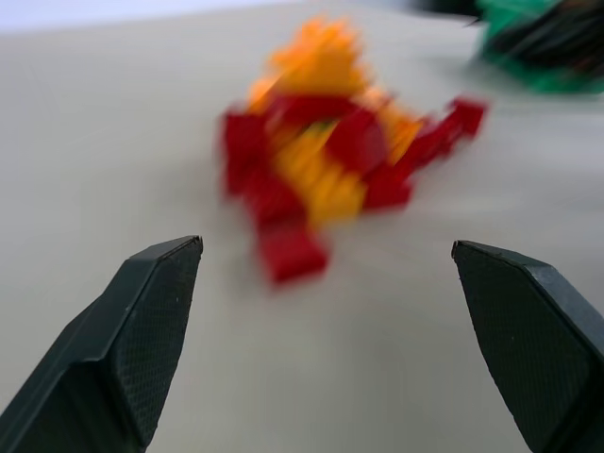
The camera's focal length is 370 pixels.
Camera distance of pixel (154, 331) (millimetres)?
69 mm.
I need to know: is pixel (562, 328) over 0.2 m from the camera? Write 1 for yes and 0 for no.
0
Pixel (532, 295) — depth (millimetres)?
68 mm.
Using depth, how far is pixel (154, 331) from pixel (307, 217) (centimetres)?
15.0 cm.
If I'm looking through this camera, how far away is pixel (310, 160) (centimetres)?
21.5 cm.
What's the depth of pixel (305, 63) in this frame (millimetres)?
219 mm.
